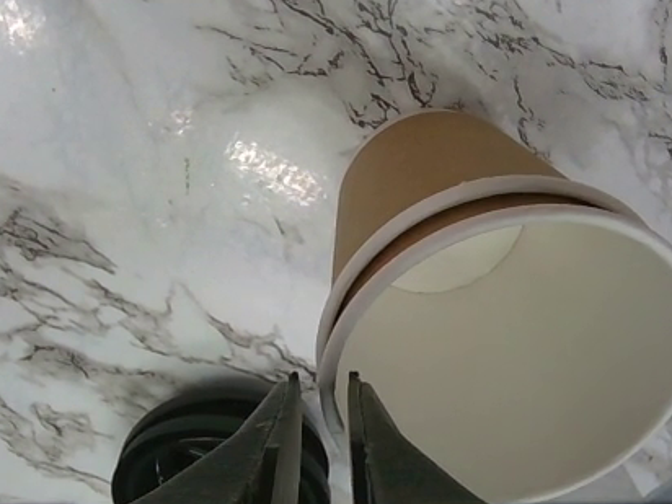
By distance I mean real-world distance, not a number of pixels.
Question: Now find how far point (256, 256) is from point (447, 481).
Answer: 0.168 m

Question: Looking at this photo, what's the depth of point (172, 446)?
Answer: 0.246 m

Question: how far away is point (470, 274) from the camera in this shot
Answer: 0.235 m

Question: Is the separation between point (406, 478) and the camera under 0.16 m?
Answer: yep

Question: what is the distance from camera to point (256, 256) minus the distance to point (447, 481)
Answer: 0.160 m

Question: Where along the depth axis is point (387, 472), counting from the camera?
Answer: 0.087 m

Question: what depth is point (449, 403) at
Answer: 0.192 m

